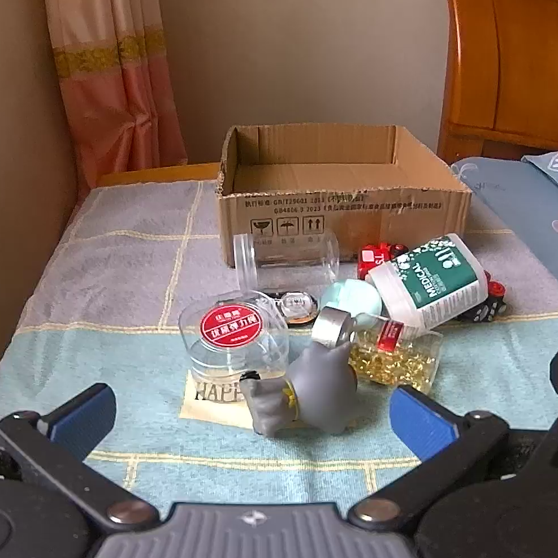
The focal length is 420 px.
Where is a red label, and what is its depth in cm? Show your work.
Pixel: (230, 337)
Opposite edges: (199, 326), (263, 326)
Span in the image = 263 - 199 = 64 px
Actual span ≈ 4.5 cm
Depth = focal length × actual span / span in the image = 420 × 4.5 / 64 = 29.5 cm
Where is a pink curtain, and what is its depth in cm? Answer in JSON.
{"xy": [111, 56], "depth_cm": 67.5}
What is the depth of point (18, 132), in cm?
64.0
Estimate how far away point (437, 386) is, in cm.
28.4
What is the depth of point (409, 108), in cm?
102.5
